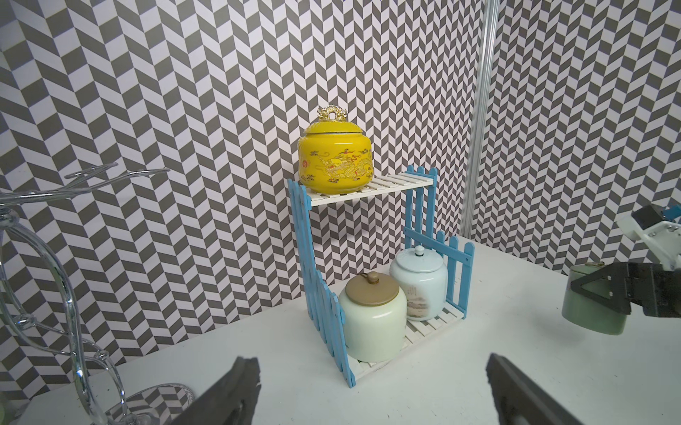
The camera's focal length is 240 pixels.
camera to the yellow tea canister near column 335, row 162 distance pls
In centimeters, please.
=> 37.3 cm
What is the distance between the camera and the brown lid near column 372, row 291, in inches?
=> 16.6 in
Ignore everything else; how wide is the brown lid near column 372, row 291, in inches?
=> 2.3 in
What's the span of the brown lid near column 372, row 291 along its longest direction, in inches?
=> 3.8 in
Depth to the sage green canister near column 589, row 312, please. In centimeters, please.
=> 38.3 cm
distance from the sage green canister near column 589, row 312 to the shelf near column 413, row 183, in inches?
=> 13.8 in
